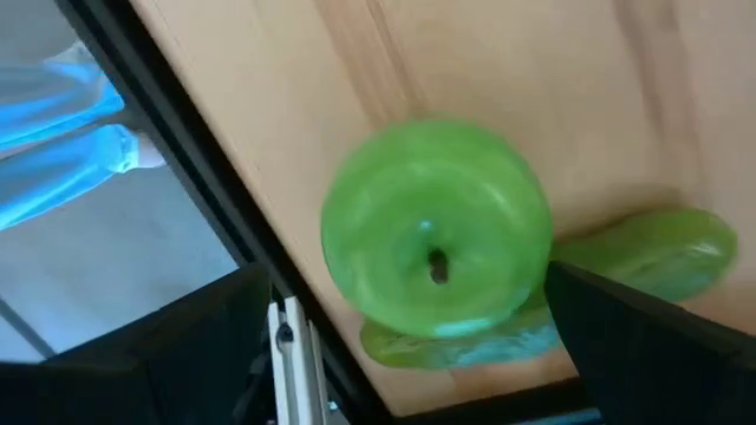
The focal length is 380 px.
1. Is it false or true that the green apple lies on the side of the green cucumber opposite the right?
True.
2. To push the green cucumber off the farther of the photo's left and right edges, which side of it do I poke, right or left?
Right.
